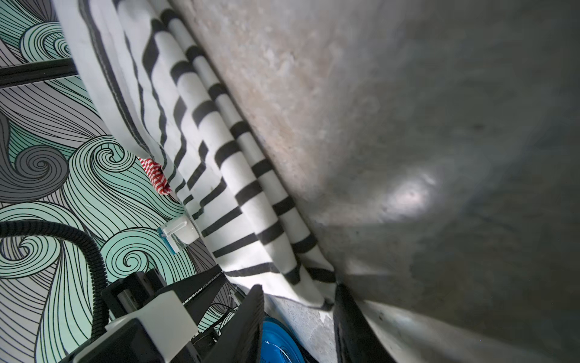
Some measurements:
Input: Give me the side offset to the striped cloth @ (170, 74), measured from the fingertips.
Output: left: 4.6 cm
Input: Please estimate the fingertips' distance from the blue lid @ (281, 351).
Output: around 17.3 cm
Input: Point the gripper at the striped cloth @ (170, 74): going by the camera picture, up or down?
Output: up
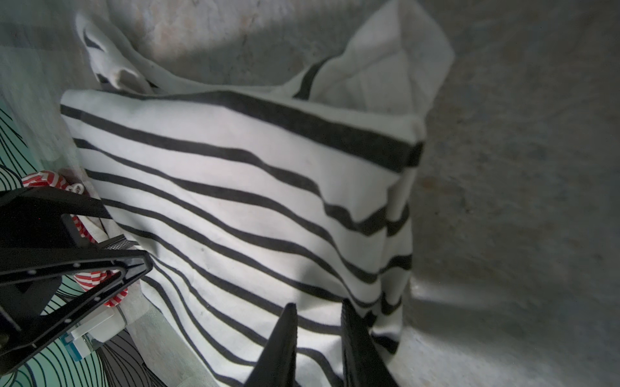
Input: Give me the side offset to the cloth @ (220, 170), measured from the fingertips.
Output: left: 3.6 cm
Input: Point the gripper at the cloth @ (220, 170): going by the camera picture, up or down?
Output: up
